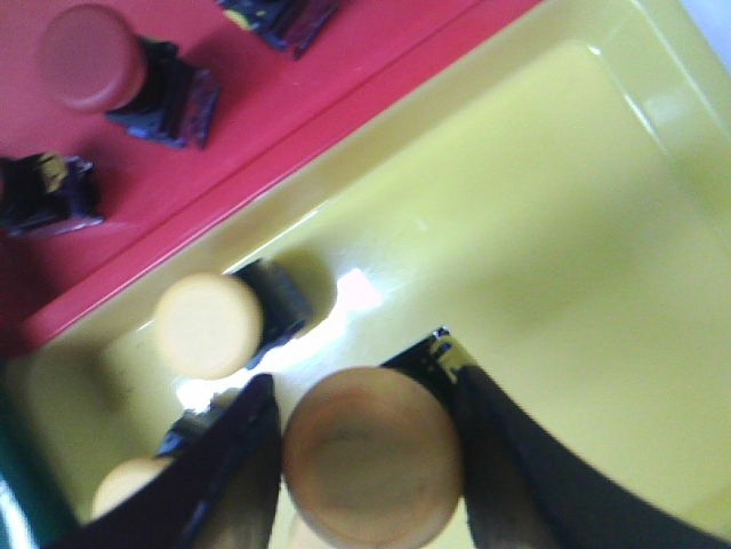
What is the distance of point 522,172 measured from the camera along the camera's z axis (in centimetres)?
25.3

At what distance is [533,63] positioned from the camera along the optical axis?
0.831 feet

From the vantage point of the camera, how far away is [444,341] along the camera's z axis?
0.490 feet

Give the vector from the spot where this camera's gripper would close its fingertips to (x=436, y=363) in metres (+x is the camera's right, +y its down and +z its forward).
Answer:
(0.016, -0.006, 0.025)

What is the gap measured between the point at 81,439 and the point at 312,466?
0.20 metres

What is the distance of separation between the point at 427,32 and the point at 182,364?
17.9 centimetres

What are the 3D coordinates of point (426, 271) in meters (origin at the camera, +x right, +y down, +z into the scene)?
(0.027, 0.004, 0.259)

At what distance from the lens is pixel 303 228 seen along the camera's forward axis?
10.60 inches

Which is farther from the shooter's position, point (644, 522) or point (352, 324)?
point (352, 324)

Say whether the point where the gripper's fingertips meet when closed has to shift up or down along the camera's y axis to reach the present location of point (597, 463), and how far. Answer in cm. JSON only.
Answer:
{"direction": "down", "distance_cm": 5.6}

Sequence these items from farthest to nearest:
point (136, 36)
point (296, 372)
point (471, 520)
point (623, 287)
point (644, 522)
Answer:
1. point (296, 372)
2. point (623, 287)
3. point (136, 36)
4. point (471, 520)
5. point (644, 522)

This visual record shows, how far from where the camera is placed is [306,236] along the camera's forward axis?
0.27m

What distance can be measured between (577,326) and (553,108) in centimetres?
9.8

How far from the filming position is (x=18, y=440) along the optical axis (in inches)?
8.85

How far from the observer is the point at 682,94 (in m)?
0.23

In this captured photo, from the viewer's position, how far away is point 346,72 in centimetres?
26.6

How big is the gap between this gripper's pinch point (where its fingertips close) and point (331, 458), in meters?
0.01

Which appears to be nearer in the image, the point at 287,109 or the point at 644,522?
the point at 644,522

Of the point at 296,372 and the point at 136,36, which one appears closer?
the point at 136,36

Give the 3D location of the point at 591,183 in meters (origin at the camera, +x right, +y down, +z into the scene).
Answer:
(0.098, -0.035, 0.249)

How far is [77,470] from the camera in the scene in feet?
0.80

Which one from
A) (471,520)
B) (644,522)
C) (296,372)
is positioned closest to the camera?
(644,522)

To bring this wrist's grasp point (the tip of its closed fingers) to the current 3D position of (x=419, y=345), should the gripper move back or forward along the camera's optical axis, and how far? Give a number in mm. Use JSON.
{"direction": "forward", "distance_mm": 34}

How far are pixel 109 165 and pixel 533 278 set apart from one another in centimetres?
21.6

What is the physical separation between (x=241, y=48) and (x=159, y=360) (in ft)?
0.52

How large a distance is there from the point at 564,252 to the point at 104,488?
20.6cm

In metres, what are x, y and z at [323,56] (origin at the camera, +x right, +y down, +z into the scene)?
(-0.022, -0.098, 0.268)
